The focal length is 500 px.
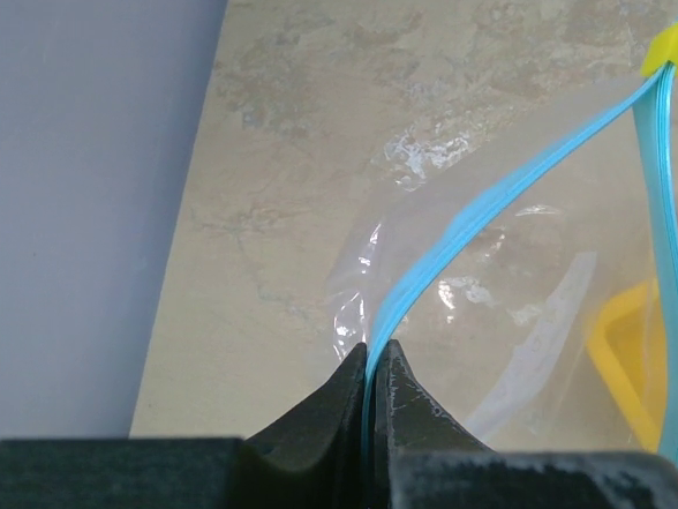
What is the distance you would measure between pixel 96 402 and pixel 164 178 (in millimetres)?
210

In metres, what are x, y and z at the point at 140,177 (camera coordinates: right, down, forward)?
(-0.178, -0.070, 0.477)

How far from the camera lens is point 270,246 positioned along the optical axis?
429 mm

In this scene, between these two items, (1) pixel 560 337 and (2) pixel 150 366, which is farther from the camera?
(2) pixel 150 366

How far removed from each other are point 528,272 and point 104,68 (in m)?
0.379

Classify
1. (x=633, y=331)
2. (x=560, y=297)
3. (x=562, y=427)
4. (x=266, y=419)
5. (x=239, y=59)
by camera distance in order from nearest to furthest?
(x=633, y=331) < (x=562, y=427) < (x=560, y=297) < (x=266, y=419) < (x=239, y=59)

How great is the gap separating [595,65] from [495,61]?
0.073 metres

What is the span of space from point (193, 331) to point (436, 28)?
32.7cm

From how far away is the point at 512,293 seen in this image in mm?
335

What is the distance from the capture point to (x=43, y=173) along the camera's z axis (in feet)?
1.334

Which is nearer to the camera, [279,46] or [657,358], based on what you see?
[657,358]

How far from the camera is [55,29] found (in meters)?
0.404

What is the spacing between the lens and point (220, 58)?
0.494 meters

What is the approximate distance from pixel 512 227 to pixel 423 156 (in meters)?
0.090

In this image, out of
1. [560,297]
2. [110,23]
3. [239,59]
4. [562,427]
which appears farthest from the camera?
[239,59]

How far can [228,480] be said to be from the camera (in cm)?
3.2

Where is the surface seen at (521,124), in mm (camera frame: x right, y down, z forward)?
(133, -95, 349)

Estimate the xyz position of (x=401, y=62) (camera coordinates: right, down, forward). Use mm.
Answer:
(52, -157, 405)

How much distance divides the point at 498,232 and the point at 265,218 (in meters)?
0.199

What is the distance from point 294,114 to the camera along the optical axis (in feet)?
1.455

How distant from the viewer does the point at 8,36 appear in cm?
37.8

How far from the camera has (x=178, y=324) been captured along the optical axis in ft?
1.503

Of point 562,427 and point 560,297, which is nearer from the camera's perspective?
point 562,427
